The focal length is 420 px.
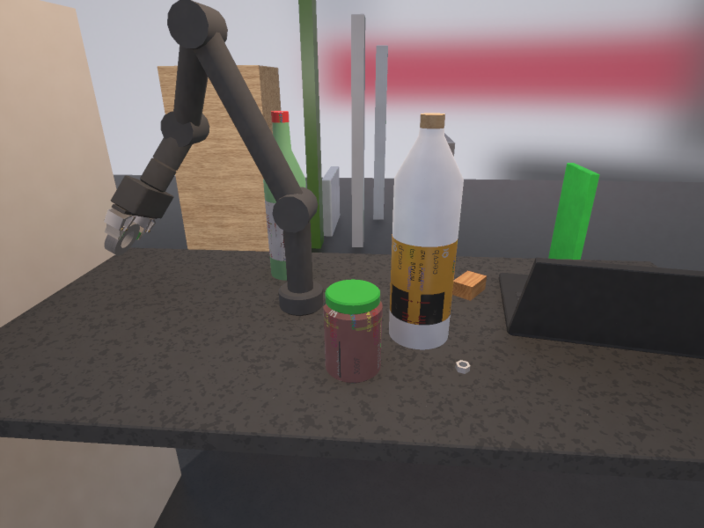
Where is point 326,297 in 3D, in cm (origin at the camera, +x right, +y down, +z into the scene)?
(-3.0, 3.9, 50.3)

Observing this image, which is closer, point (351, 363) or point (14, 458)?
point (351, 363)

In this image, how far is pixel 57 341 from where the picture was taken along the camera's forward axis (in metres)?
0.621

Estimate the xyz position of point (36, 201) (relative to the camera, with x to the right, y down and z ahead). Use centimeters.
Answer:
(-53.4, -10.5, 71.7)

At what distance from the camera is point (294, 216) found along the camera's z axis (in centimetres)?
62.1

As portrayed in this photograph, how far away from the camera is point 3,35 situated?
647 mm

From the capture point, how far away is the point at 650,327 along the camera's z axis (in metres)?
0.535

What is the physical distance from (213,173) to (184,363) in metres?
1.800

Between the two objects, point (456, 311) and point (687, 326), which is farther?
point (456, 311)

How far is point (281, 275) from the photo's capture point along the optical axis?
804 millimetres

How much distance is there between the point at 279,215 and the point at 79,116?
0.503 m

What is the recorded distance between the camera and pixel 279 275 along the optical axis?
806 millimetres

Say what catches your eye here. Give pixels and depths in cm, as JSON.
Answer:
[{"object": "block", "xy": [469, 285], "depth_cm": 72.4}, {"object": "laptop", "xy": [607, 305], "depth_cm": 51.2}, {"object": "bottle", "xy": [424, 238], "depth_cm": 53.2}]

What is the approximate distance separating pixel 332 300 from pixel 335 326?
0.031 metres

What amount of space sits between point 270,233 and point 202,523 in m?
0.865

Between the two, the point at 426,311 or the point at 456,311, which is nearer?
the point at 426,311

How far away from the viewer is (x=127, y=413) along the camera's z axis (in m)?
0.485

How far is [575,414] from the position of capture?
1.574 ft
